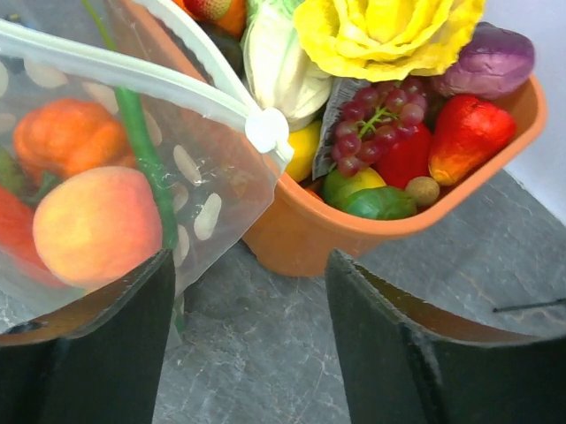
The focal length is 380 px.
What's the z-distance of the white slider @ x=266, y=130 from the camera, in centimeters? Just the number.

14.3

Tell me the distance between the camera and the spot at pixel x=95, y=351. Measure in centimeters. Just the number.

7.2

What's the depth to the spot at pixel x=470, y=274, in centimeters? Just the number.

44.3

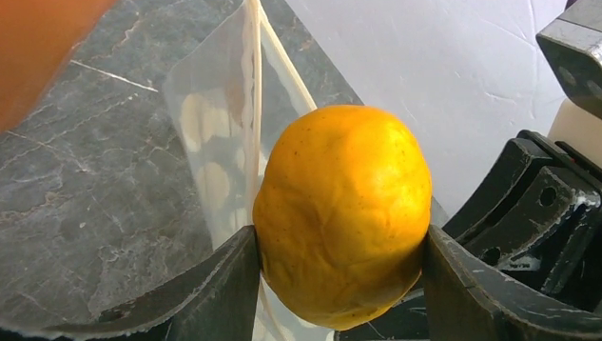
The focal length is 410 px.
What's the z-distance of the spot at pixel x=373, y=288 from the camera, in centimeters? Just the number.

11.9

Tell me the distance between the camera and the dimpled orange-yellow fruit @ x=344, y=193. Measure in centimeters. Just the number.

11.1

What's the depth to the spot at pixel x=183, y=73, in centimeters? Just the number.

37.9

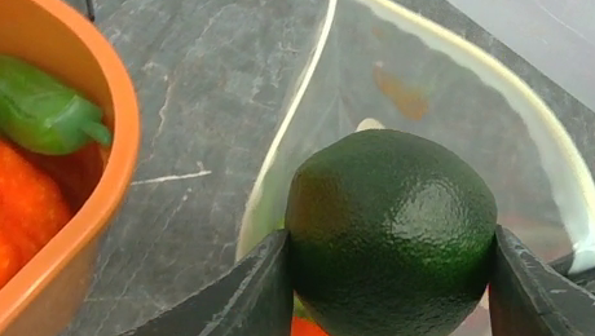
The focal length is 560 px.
What's the z-distance of the dark green round toy fruit @ x=391, y=233 from the camera, in centimeters? Just the number.

11.7

Tell me the distance between the camera and the spot at pixel x=157, y=97. Measure in centimeters. Just the number.

44.3

What's the depth to the spot at pixel x=150, y=303, in centimeters? Just the number.

36.7

